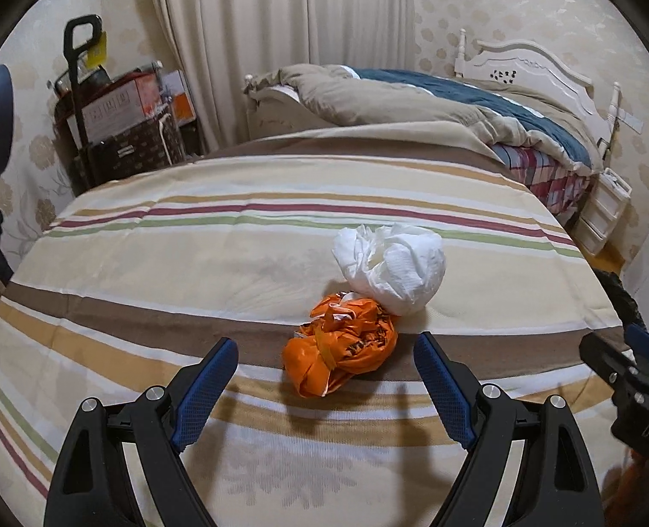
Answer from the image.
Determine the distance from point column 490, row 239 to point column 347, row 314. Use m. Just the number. 0.172
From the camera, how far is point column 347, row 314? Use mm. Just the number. 113
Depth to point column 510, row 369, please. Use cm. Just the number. 12.0
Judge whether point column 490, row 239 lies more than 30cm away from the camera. No
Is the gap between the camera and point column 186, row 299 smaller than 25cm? Yes
